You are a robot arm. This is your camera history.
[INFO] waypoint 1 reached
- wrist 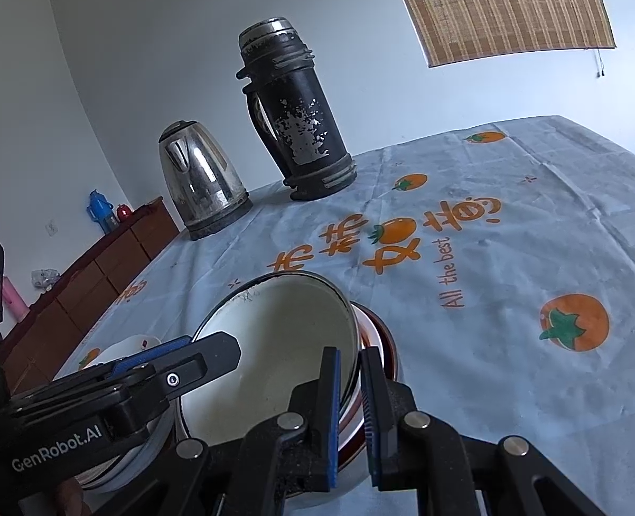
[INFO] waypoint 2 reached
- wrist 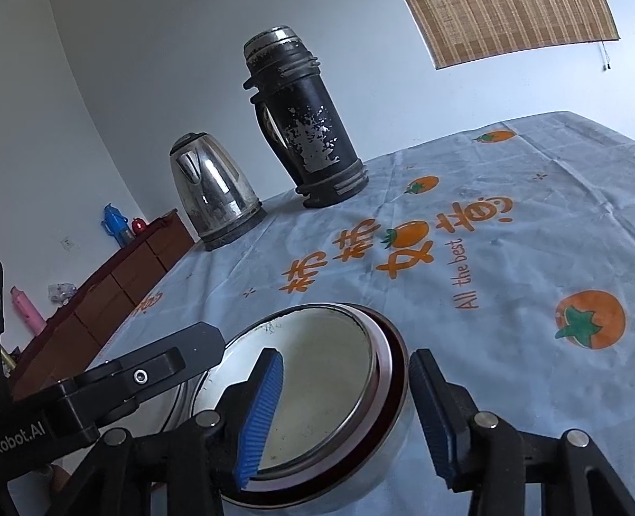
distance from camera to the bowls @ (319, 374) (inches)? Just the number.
6.5
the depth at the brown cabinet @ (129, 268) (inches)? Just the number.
78.9
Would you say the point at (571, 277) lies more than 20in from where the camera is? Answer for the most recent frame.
No
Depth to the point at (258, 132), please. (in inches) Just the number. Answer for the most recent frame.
75.3
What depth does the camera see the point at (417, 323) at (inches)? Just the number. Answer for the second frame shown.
9.2
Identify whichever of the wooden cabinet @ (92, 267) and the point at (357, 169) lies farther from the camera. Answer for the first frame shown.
wooden cabinet @ (92, 267)
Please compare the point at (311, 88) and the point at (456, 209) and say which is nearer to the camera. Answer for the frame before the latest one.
point at (456, 209)
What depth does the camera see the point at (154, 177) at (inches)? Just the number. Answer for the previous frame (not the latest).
91.2
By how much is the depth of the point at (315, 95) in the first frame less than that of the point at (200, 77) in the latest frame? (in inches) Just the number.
50.9
